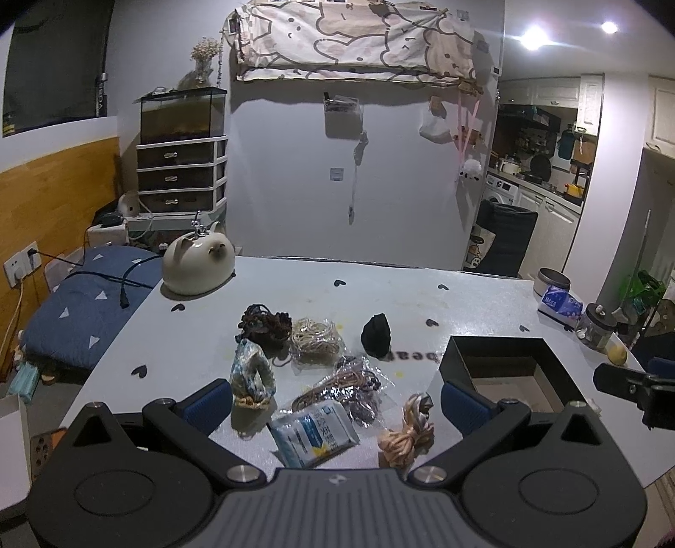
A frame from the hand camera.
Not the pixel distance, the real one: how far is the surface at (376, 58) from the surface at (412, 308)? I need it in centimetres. 100 centimetres.
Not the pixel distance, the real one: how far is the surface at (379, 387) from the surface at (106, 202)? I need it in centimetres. 136 centimetres.
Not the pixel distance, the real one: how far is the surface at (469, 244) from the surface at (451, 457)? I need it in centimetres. 157 centimetres.
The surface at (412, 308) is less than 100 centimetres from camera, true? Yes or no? Yes.
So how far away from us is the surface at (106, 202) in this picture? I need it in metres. 1.09 metres.
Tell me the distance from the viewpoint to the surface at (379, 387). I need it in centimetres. 41 centimetres.
